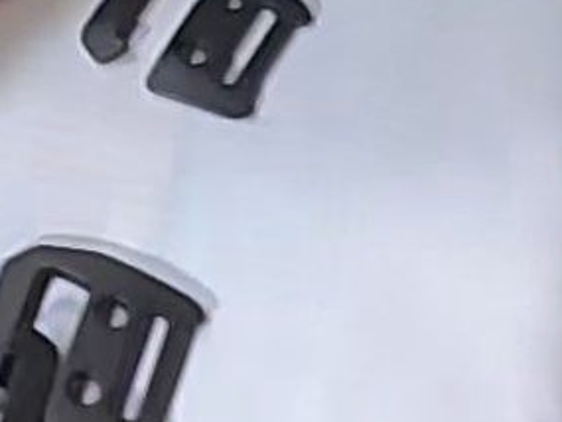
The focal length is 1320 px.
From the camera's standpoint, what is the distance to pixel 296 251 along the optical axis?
10.15 inches

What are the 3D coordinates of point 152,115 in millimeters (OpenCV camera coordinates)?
(-26, -19, 266)

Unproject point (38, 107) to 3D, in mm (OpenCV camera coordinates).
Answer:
(-49, -21, 265)

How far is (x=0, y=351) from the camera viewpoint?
0.784ft

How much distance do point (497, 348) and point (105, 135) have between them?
0.283 feet

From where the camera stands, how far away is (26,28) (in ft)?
0.90

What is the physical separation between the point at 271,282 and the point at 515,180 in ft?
0.18

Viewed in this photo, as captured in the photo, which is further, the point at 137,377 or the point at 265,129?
the point at 265,129

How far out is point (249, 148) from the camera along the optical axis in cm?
26.6

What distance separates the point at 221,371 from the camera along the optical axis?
246 millimetres

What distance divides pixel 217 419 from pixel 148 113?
0.06 meters

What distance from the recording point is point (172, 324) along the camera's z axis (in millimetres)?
248

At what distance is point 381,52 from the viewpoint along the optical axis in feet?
0.92

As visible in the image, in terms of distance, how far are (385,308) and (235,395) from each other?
0.03m

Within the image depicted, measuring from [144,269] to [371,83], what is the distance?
0.06 m

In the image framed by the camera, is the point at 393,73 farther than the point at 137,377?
Yes

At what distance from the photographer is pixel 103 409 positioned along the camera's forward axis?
238 mm

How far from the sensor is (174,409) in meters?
0.24

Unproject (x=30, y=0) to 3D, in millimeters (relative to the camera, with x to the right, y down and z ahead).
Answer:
(-53, -45, 277)
